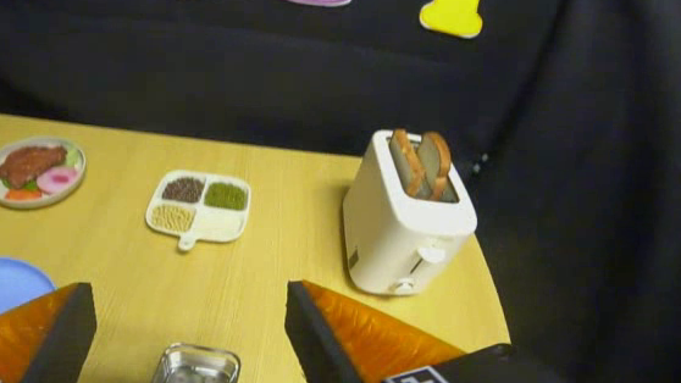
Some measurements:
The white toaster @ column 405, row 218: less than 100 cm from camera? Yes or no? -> yes
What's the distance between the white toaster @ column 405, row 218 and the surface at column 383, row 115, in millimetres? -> It's about 449 mm.
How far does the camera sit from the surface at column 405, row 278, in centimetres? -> 51.4 cm, roughly.
